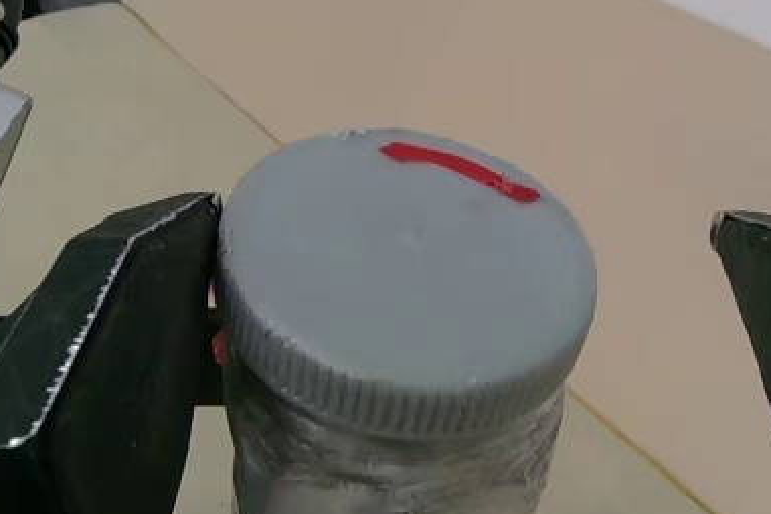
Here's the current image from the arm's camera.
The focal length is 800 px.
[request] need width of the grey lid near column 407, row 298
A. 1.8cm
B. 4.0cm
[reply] B. 4.0cm
